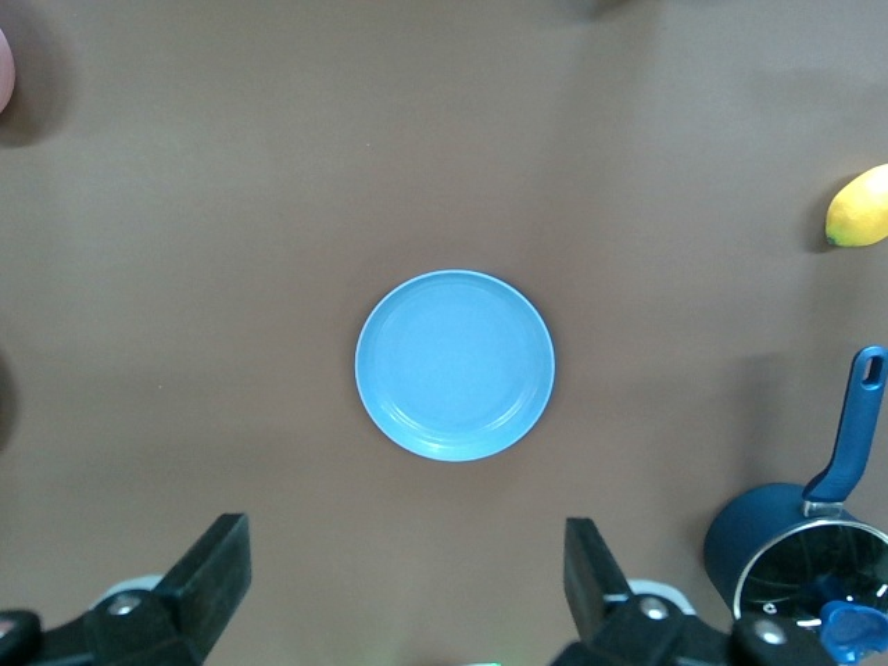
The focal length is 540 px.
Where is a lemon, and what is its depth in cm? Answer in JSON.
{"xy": [860, 207], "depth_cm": 48.2}
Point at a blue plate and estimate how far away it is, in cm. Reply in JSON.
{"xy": [457, 364], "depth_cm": 55.4}
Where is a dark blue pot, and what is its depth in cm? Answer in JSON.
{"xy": [798, 548], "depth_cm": 51.4}
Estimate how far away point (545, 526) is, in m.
0.600
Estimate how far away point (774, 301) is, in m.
0.538
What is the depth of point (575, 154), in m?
0.511
